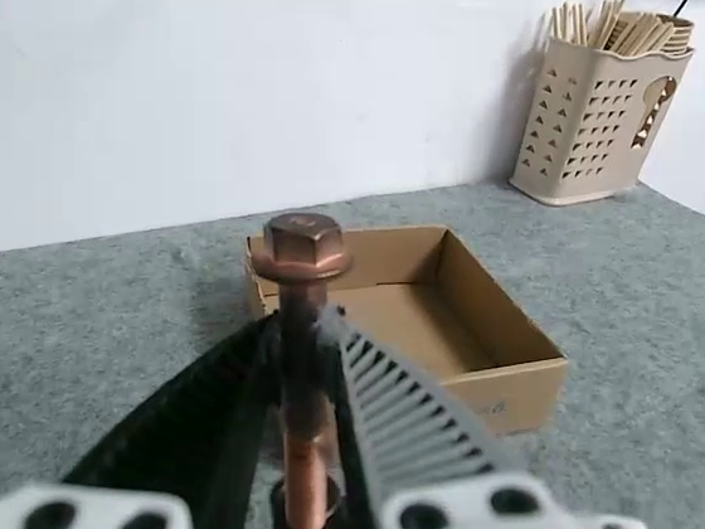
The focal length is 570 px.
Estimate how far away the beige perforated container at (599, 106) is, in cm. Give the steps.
Physical size: about 15.5 cm
Opposite edges: (578, 201), (617, 55)
Size in the image = sqrt((617 - 578)^2 + (201 - 55)^2) = 151 px
Distance = focal length * physical size / size in the image = 570 * 15.5 / 151 = 58.5 cm
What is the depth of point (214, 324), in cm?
38.6
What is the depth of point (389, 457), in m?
0.084
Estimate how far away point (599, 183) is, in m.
0.634
